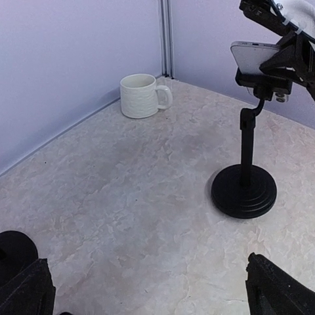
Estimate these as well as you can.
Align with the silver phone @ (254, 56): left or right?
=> Easy: right.
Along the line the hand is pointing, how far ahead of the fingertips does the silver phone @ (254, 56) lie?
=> 211 mm along the approach axis.
